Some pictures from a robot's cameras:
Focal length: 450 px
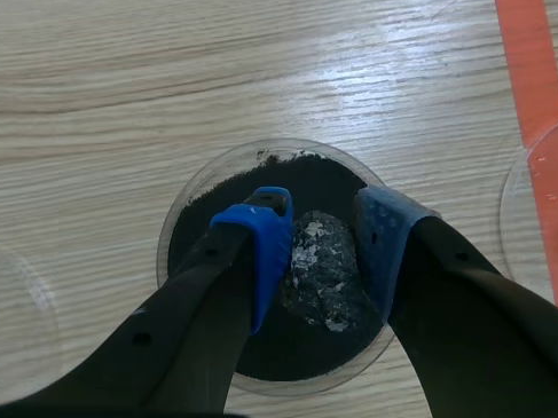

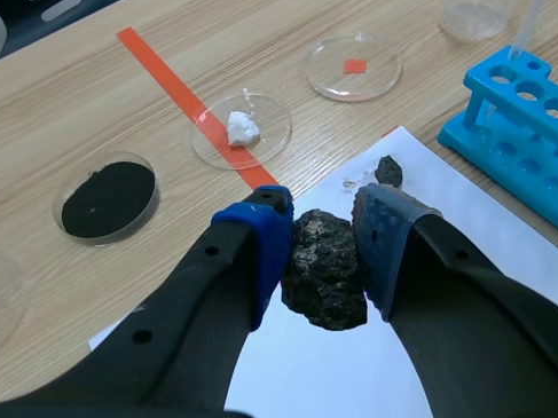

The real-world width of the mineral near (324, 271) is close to 2.2 centimetres.
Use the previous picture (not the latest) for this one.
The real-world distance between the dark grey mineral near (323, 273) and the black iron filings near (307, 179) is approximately 4.5 centimetres.
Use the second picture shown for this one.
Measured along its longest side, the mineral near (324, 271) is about 3.8 centimetres.
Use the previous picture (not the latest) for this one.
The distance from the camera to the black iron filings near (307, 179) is 17.3 centimetres.
